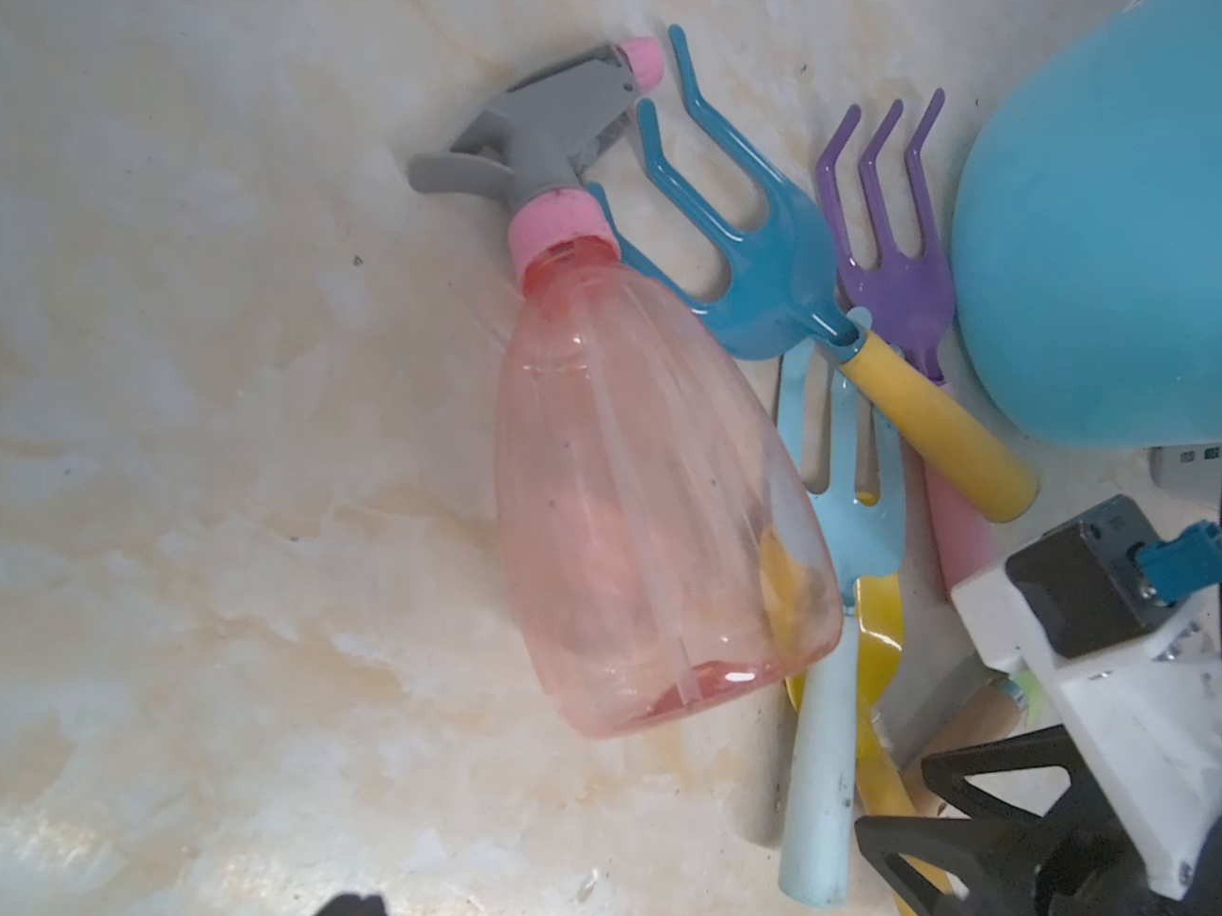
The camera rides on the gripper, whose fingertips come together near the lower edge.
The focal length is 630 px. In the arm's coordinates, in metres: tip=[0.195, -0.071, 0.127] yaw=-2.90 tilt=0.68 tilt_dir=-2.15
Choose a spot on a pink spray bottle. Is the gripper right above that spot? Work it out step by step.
Pink spray bottle: at (646, 502)
Spot straight below the gripper: (448, 718)
Gap right in the picture ≈ 0.026 m
Gap up in the picture ≈ 0.060 m
Picture right, in the arm's axes = (cos(yaw), sin(yaw)) = (cos(-2.90), sin(-2.90)) = (-0.971, -0.239)
Picture up, in the arm's axes = (-sin(yaw), cos(yaw)) = (0.239, -0.971)
Move = gap right · picture right + gap up · picture up = 0.026 · (-0.971, -0.239) + 0.060 · (0.239, -0.971) = (-0.011, -0.064) m
Target = tip + move = (0.195, -0.071) + (-0.011, -0.064) = (0.184, -0.135) m
Distance to move = √((-0.011)² + (-0.064)²) = 0.065 m
Lined up (within 0.02 m)? 0.065 ≥ 0.02, so no
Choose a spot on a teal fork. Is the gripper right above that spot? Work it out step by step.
Teal fork: at (743, 249)
Spot straight below the gripper: (448, 718)
Gap right in the picture ≈ 0.103 m
Gap up in the picture ≈ 0.150 m
Picture right, in the arm's axes = (cos(yaw), sin(yaw)) = (cos(-2.90), sin(-2.90)) = (-0.971, -0.239)
Picture up, in the arm's axes = (-sin(yaw), cos(yaw)) = (0.239, -0.971)
Move = gap right · picture right + gap up · picture up = 0.103 · (-0.971, -0.239) + 0.150 · (0.239, -0.971) = (-0.064, -0.170) m
Target = tip + move = (0.195, -0.071) + (-0.064, -0.170) = (0.131, -0.241) m
Distance to move = √((-0.064)² + (-0.170)²) = 0.182 m
Lined up (within 0.02 m)? 0.182 ≥ 0.02, so no
